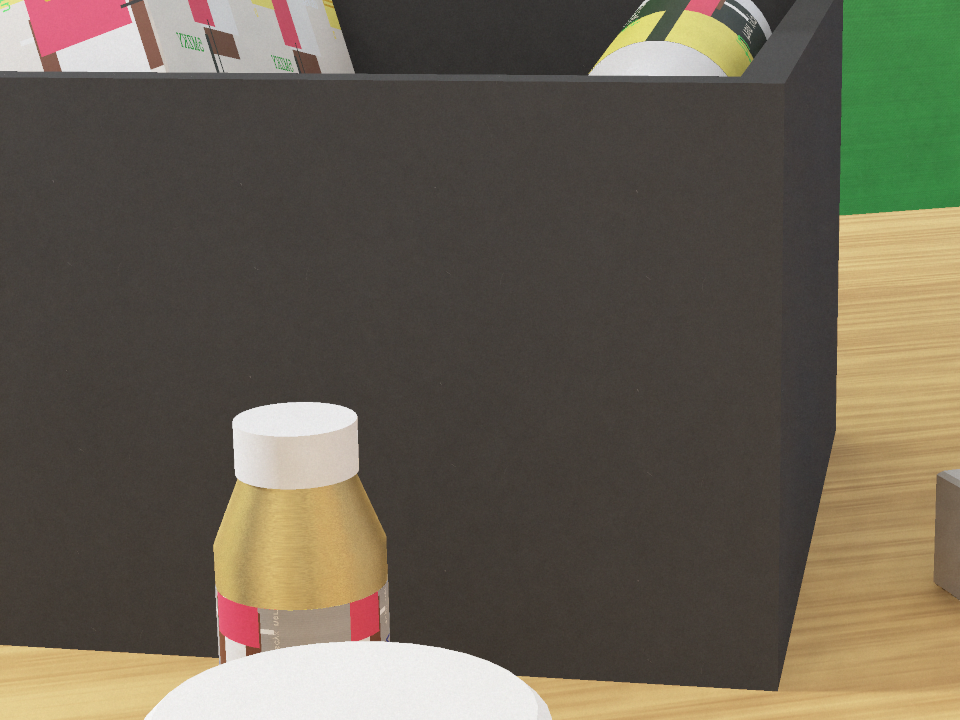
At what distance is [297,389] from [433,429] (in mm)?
40

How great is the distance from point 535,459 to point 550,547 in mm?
26

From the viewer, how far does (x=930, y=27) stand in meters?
4.058

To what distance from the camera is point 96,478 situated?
0.685 m

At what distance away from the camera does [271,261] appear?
2.157ft

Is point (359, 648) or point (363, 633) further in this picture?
point (363, 633)

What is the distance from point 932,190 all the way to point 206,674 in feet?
12.737

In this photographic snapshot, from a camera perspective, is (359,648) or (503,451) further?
(503,451)

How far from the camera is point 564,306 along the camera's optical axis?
0.643 metres

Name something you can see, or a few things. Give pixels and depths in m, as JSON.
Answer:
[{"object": "bottle", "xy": [298, 536], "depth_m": 0.557}]

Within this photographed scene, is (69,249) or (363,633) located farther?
(69,249)

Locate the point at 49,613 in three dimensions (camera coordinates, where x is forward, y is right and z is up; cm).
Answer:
(70.0, -12.7, -7.5)

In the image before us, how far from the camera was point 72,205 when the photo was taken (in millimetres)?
665

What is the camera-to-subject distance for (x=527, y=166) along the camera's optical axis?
63.6cm

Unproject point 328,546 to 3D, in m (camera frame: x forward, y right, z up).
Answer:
(0.559, -0.036, -0.044)

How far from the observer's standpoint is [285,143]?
64.8 centimetres

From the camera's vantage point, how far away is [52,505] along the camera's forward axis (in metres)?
0.690

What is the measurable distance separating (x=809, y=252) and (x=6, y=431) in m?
0.249
